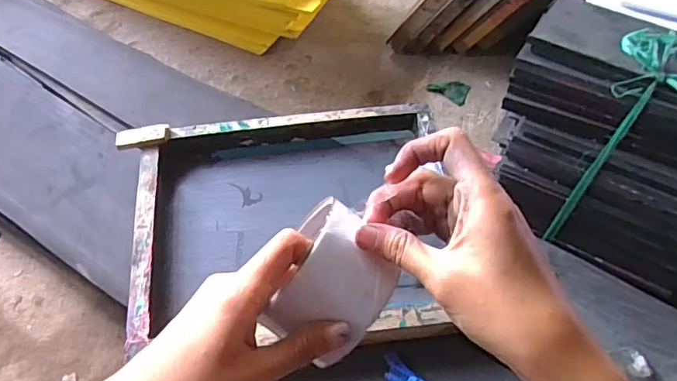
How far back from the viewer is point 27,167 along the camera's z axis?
836mm

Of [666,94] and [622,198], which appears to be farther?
[622,198]

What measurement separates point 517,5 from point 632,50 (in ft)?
1.55

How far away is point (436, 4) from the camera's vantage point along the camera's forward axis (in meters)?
1.10

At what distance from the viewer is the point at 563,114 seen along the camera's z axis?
2.328 ft

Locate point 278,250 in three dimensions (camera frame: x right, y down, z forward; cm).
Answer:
(-3.0, 3.0, 25.3)

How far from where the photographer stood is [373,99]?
1.09m

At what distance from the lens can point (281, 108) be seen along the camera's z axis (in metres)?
1.06

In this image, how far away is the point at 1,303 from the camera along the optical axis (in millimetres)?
732

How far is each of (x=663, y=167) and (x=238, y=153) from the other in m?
0.62

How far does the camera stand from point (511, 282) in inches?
9.08

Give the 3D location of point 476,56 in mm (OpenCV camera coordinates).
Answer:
(316, -313, 1207)

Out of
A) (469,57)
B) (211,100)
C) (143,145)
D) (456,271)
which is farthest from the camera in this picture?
(469,57)

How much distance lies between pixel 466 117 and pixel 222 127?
1.669 ft

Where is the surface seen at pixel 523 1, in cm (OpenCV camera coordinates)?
(37.6, -39.3, 107.5)

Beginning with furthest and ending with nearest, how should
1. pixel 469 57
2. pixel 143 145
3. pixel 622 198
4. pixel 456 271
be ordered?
1. pixel 469 57
2. pixel 143 145
3. pixel 622 198
4. pixel 456 271

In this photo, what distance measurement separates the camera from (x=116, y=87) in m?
0.96

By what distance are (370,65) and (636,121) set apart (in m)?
0.60

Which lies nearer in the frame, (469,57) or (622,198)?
(622,198)

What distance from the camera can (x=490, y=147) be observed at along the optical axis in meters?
1.03

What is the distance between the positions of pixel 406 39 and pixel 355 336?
1012 mm

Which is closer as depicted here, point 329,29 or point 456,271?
point 456,271

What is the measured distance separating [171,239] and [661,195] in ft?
2.22
